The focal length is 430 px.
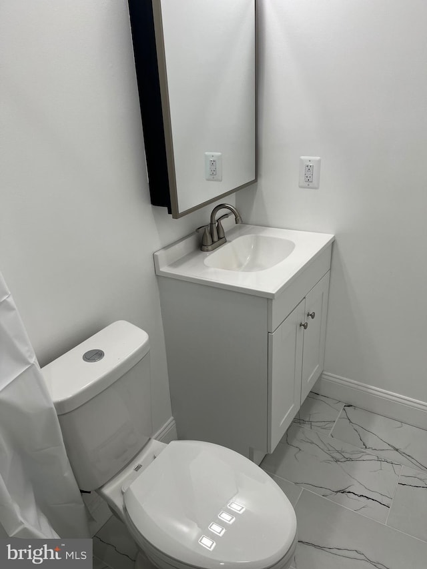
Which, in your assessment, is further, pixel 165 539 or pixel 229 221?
pixel 229 221

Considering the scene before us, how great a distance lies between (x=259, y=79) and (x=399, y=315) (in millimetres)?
1121

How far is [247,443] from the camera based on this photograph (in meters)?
1.66

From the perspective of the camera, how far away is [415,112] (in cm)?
148

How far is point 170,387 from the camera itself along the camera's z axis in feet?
5.90

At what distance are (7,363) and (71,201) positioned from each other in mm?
501

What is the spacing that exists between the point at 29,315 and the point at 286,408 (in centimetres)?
102

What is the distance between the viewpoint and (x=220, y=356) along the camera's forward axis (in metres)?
1.57

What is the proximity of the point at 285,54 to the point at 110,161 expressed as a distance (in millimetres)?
841

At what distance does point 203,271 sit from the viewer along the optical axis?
5.04ft

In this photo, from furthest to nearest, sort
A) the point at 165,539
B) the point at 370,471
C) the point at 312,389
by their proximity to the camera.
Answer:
the point at 312,389, the point at 370,471, the point at 165,539

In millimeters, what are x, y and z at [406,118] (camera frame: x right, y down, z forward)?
(676, -581, 1505)

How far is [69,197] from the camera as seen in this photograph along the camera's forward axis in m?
1.20

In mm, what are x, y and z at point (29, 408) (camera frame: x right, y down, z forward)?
(-408, 276, 955)

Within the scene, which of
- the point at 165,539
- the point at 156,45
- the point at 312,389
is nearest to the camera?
the point at 165,539

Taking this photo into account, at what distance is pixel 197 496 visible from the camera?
3.71ft

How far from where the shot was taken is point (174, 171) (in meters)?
1.40

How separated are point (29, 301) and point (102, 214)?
1.12 ft

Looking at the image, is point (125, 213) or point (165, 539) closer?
point (165, 539)

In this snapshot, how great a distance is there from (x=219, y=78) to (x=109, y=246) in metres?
0.72

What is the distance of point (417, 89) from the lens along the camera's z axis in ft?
4.77

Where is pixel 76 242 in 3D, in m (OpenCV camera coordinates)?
(-0.40, -0.12, 1.25)

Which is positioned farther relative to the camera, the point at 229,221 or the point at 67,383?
the point at 229,221
